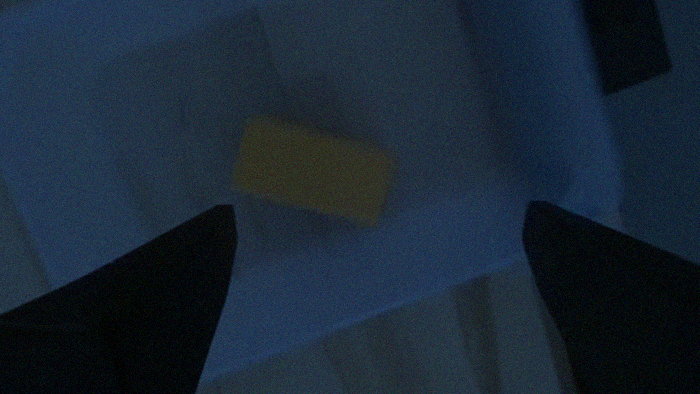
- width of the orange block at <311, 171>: 31 mm
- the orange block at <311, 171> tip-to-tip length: 61 mm
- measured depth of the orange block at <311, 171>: 181 mm
